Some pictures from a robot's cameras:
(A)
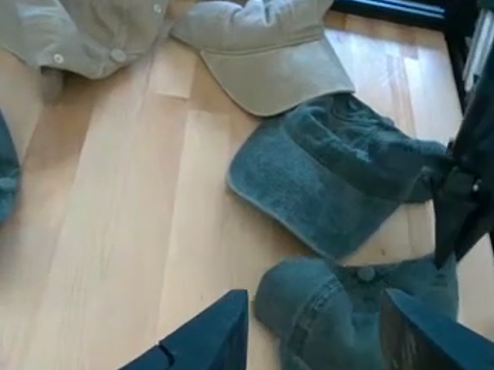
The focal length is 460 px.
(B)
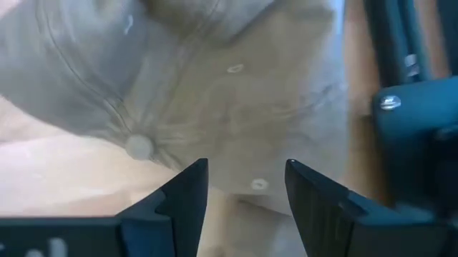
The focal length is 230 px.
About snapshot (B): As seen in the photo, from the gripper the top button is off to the left.
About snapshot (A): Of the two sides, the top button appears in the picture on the right.
